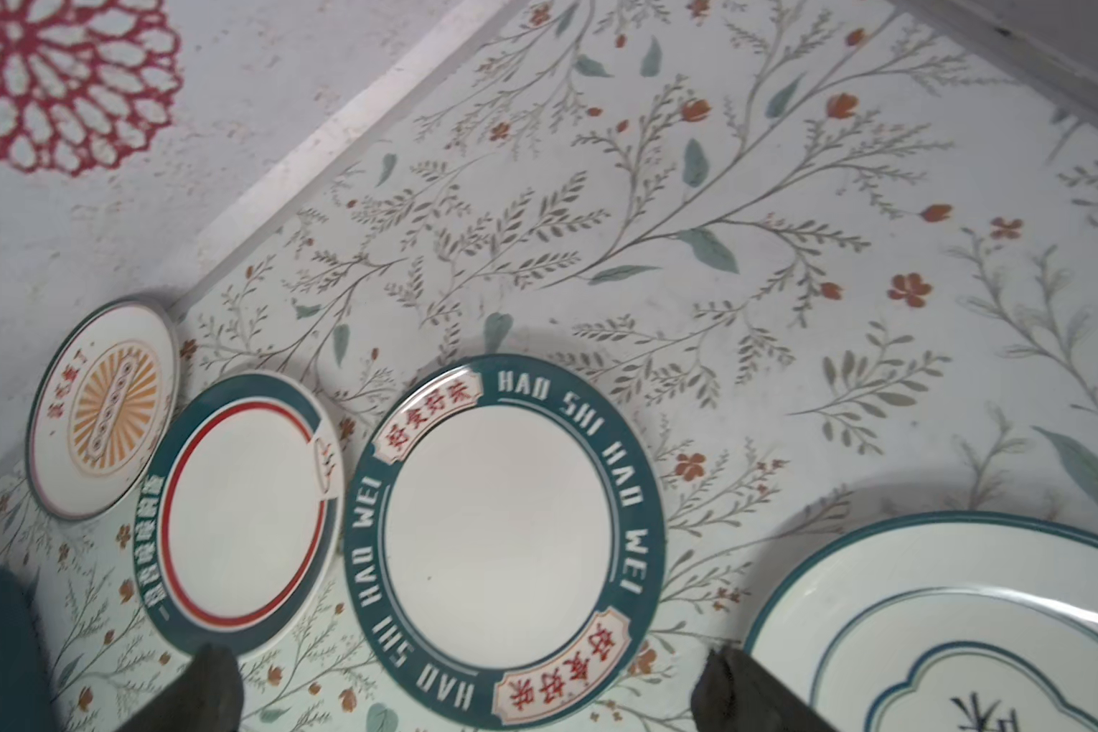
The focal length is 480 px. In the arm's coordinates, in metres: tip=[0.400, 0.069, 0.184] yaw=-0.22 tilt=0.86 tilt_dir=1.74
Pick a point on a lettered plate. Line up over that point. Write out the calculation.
Lettered plate: pixel (506, 523)
Spot straight below the gripper: (606, 610)
Gap right in the image ≈ -0.052 m
Gap up in the image ≈ 0.042 m
Image right, in the arm's axes = (cos(yaw), sin(yaw)) = (cos(-0.22), sin(-0.22)) = (0.976, -0.218)
Image up, in the arm's axes = (-sin(yaw), cos(yaw)) = (0.218, 0.976)
Move = gap right × image right + gap up × image up = -0.052 × (0.976, -0.218) + 0.042 × (0.218, 0.976) = (-0.042, 0.052) m
New position = tip + move = (0.400, 0.069) + (-0.042, 0.052) = (0.358, 0.121) m
Distance to move = √((-0.042)² + 0.052²) = 0.067 m
Lined up to begin with (within 0.02 m)? 0.067 ≥ 0.02, so no
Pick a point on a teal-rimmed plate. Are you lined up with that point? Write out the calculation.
Teal-rimmed plate: pixel (242, 487)
Spot straight below the gripper: (606, 610)
Gap right in the image ≈ -0.247 m
Gap up in the image ≈ 0.072 m
Image right, in the arm's axes = (cos(yaw), sin(yaw)) = (cos(-0.22), sin(-0.22)) = (0.976, -0.218)
Image up, in the arm's axes = (-sin(yaw), cos(yaw)) = (0.218, 0.976)
Move = gap right × image right + gap up × image up = -0.247 × (0.976, -0.218) + 0.072 × (0.218, 0.976) = (-0.225, 0.124) m
New position = tip + move = (0.400, 0.069) + (-0.225, 0.124) = (0.175, 0.193) m
Distance to move = √((-0.225)² + 0.124²) = 0.257 m
Lined up (within 0.02 m)? 0.257 ≥ 0.02, so no
